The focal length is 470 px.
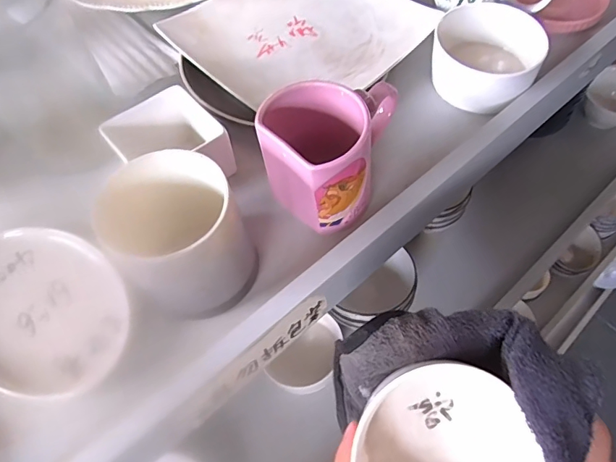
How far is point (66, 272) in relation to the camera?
1.211 ft

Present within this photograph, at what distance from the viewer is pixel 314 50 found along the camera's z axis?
1.503 feet

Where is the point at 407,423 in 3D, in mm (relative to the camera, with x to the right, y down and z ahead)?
(62, 118, 281)

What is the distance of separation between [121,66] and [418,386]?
0.38 meters

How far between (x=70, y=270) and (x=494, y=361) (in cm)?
30.4

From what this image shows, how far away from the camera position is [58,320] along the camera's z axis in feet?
1.15

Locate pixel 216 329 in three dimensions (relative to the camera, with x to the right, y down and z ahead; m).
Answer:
(-0.062, 0.069, 0.340)

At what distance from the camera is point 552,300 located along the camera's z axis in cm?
104.0

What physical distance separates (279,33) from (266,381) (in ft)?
1.29

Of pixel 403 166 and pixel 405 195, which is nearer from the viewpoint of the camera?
pixel 405 195

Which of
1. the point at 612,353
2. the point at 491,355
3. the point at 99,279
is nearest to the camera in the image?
the point at 491,355

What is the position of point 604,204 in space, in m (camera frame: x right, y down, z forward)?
(0.643, -0.057, 0.940)

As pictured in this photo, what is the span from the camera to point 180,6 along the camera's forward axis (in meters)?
0.49

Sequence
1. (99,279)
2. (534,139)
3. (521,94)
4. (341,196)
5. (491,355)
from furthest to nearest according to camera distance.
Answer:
(534,139), (521,94), (99,279), (341,196), (491,355)

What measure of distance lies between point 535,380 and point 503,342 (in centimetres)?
3.2

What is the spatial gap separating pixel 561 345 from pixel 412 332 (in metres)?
1.36

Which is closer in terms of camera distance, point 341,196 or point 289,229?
point 341,196

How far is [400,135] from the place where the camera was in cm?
42.5

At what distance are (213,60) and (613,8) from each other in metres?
0.43

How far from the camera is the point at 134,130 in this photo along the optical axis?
1.278 ft

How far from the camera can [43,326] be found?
350mm

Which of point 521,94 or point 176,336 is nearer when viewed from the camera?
point 176,336

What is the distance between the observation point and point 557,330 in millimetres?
1354
